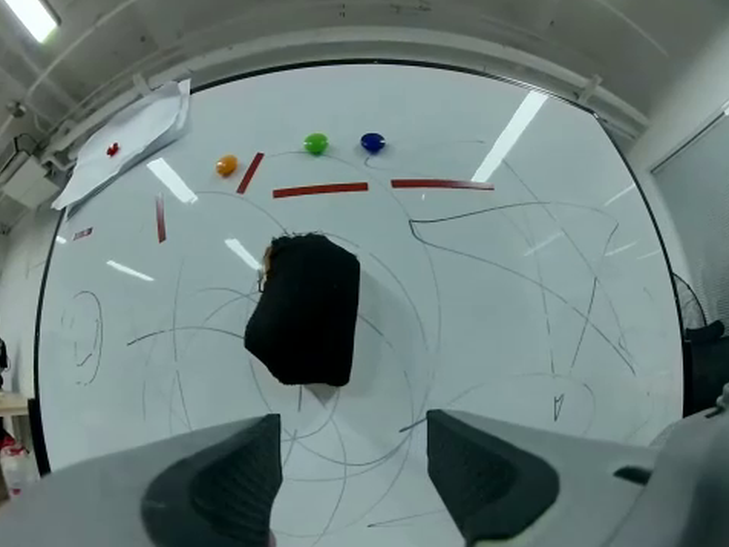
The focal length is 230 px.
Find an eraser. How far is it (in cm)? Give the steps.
Position in the image: (307, 313)
Opposite edges: (258, 304), (357, 315)
Size in pixels = √((357 − 258)² + (315 − 304)²) = 100 px
True size ≈ 7.2 cm
Distance = focal length × true size / size in pixels = 230 × 7.2 / 100 = 16.6 cm
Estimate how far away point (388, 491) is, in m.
0.179
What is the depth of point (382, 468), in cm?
18.4
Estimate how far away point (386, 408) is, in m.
0.195
